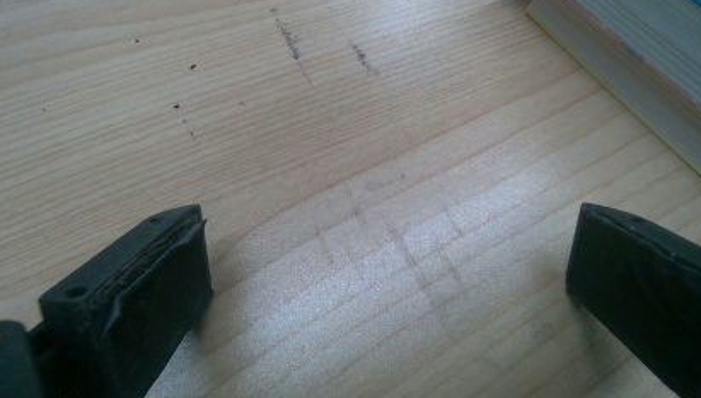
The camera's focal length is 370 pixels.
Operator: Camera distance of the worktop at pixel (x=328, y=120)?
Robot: It's roughly 12.1cm from the lens.
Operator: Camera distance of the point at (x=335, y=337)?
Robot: It's roughly 9.2cm from the lens.
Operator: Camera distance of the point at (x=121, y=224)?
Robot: It's roughly 10.5cm from the lens.
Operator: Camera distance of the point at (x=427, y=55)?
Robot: It's roughly 13.3cm from the lens.
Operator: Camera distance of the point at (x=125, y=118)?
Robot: It's roughly 12.1cm from the lens.
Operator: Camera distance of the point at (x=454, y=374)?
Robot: It's roughly 8.8cm from the lens.
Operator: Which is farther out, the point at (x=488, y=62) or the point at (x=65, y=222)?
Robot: The more distant is the point at (x=488, y=62).
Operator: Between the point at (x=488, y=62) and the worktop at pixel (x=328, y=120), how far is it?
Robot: Close to 6.2cm.
